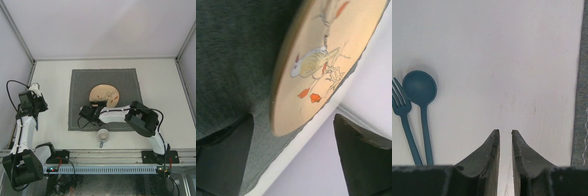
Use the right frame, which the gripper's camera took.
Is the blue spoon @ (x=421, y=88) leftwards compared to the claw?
Yes.

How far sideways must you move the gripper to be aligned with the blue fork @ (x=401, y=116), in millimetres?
Left: 137 mm.

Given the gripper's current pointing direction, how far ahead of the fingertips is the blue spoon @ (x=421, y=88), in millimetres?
89 mm.

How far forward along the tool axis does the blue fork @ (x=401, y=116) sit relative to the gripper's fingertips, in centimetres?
6.6 cm.

